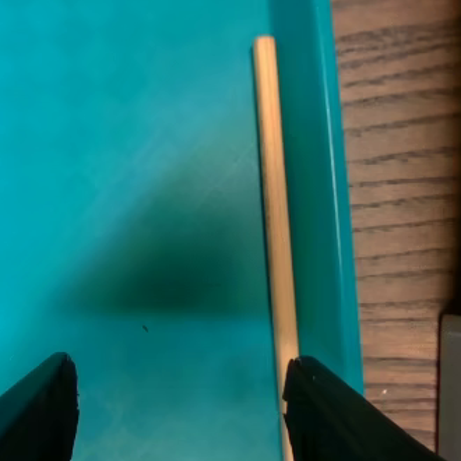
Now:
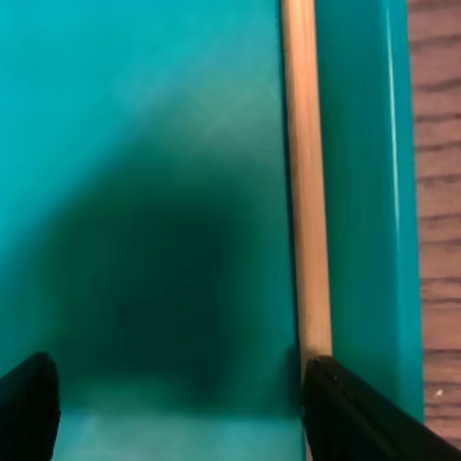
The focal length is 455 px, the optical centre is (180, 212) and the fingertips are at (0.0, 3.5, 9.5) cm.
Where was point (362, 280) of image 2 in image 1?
[318, 302]
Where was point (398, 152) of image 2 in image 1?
[339, 205]
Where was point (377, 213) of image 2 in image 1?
[327, 253]
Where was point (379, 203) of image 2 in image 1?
[327, 246]
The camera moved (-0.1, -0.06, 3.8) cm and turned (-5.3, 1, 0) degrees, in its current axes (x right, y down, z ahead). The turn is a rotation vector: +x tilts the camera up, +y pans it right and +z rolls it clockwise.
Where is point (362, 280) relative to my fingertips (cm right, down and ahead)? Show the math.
Match in image 1: (318, 302)
Lens distortion: small
Corrected for the turn = (318, 302) rotated by (5.3, -1, 0) degrees = (308, 259)
Disparity in x = 308 - 362 = -54 px
Pixels from centre = 308 - 180 = 128 px
Depth = (focal length × move right - pixels from centre × move ahead) / disparity = (455 × (-0.1) - 128 × 3.8) / (-54) = (-45.5 - 486.4) / (-54) = -531.9 / (-54) = 9.8 cm
Right of the camera = (x - centre x) × depth / focal length = (362 - 180) × 9.8 / 455 = 3.9 cm
Down from the camera = (y - centre y) × depth / focal length = (280 - 212) × 9.8 / 455 = 1.5 cm
Offset = (right, down, depth) - fingertips = (3.9, 1.5, 9.8) - (0.0, 3.5, 9.5) = (3.9, -2.0, 0.3) cm
Between the fingers? maybe
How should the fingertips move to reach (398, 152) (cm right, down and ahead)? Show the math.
Match in image 1: (339, 205)
Lens distortion: small
Corrected for the turn = (339, 205) rotated by (5.3, -1, 0) degrees = (331, 163)
Disparity in x = 331 - 398 = -67 px
Pixels from centre = 331 - 180 = 151 px
Depth = (focal length × move right - pixels from centre × move ahead) / disparity = (455 × (-0.1) - 151 × 3.8) / (-67) = (-45.5 - 573.8) / (-67) = -619.3 / (-67) = 9.2 cm
Right of the camera = (x - centre x) × depth / focal length = (398 - 180) × 9.2 / 455 = 4.4 cm
Down from the camera = (y - centre y) × depth / focal length = (152 - 212) × 9.2 / 455 = -1.2 cm
Offset = (right, down, depth) - fingertips = (4.4, -1.2, 9.2) - (0.0, 3.5, 9.5) = (4.4, -4.7, -0.3) cm
Between the fingers? no
